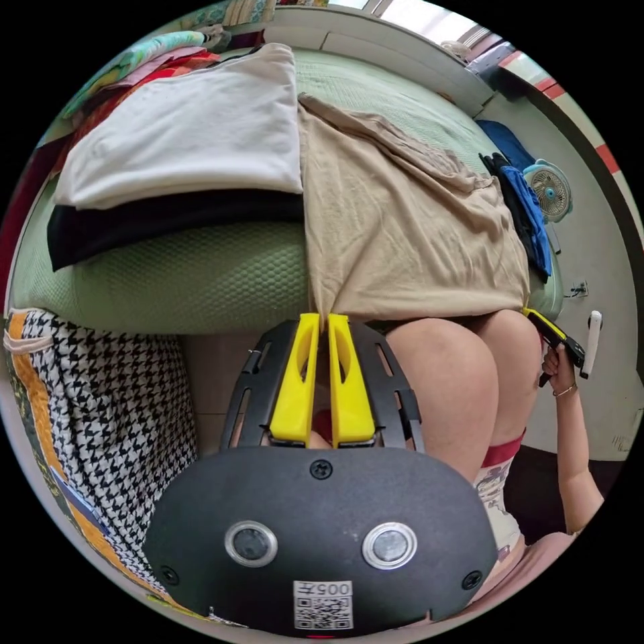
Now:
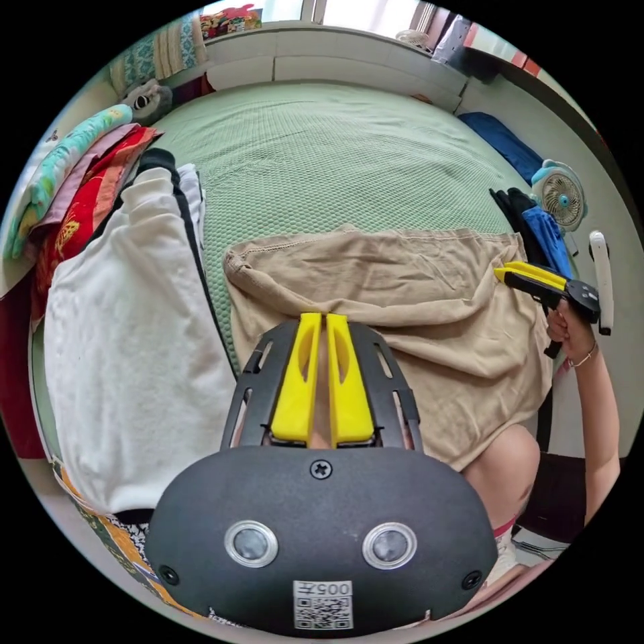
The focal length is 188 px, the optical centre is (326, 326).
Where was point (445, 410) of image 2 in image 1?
[434, 222]
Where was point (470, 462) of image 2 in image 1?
[464, 303]
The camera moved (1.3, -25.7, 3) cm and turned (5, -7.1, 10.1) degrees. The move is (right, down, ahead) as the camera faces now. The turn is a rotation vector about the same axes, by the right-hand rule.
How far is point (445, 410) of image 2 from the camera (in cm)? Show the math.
In image 1: (434, 222)
Lens distortion: too large to triangulate
Depth by eye ≈ 18.5 cm
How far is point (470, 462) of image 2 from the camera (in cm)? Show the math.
In image 1: (464, 303)
Lens distortion: too large to triangulate
Depth by eye ≈ 18.7 cm
